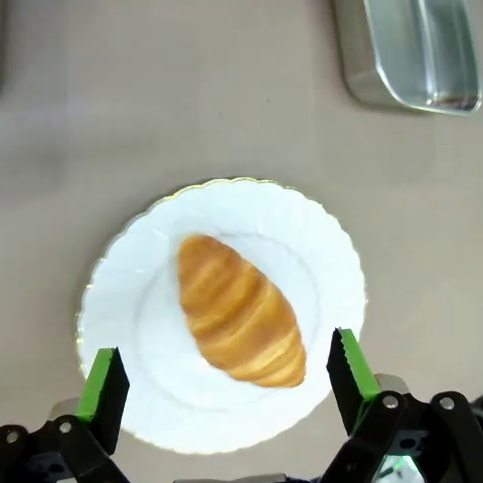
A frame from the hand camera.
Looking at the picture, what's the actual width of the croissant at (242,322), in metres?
I'd put it at 0.064m.
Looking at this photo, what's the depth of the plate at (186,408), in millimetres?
It's 271mm away.
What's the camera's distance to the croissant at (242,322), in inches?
Maybe 8.8in.
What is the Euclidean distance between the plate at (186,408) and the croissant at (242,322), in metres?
I'd say 0.101m.
